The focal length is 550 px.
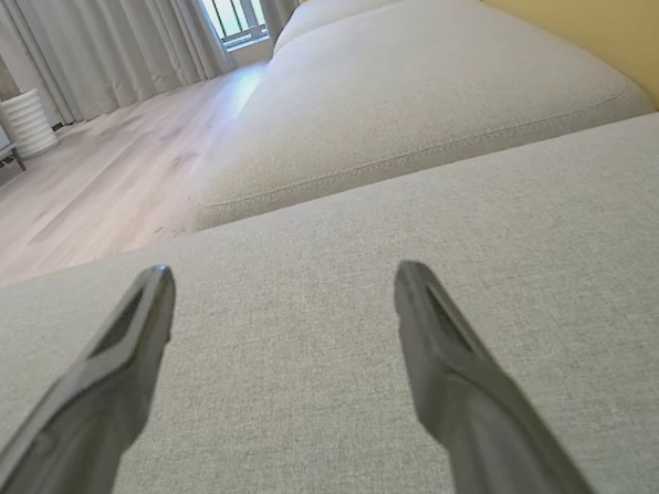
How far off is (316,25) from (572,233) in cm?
150.6

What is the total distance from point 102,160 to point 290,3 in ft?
5.722

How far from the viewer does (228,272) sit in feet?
1.257

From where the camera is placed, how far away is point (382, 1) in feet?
5.306

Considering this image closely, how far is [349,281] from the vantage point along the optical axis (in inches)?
12.90

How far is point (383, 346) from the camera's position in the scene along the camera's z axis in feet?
0.897

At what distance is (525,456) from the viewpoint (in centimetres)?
7.0

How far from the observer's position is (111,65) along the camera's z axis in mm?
3711

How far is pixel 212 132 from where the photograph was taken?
7.854ft

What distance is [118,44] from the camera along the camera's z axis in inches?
143.63

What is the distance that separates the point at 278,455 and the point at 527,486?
184 millimetres

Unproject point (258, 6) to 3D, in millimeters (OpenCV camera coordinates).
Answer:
(-486, -1643, 3640)

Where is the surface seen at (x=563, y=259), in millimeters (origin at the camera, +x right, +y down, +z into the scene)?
(122, 6, 298)

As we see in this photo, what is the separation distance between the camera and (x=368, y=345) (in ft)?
0.909

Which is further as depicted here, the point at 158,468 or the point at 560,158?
the point at 560,158

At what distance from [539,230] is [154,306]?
27.9cm

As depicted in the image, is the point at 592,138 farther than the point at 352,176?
No

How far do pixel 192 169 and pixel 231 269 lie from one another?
67.04 inches

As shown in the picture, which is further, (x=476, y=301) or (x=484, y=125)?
(x=484, y=125)

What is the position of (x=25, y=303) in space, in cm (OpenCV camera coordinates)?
(-26.4, 4.9, 45.2)

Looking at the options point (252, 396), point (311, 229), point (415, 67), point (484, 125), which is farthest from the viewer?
point (415, 67)

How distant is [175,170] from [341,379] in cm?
191.6

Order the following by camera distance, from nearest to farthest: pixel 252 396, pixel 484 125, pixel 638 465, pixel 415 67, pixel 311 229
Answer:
pixel 638 465, pixel 252 396, pixel 311 229, pixel 484 125, pixel 415 67
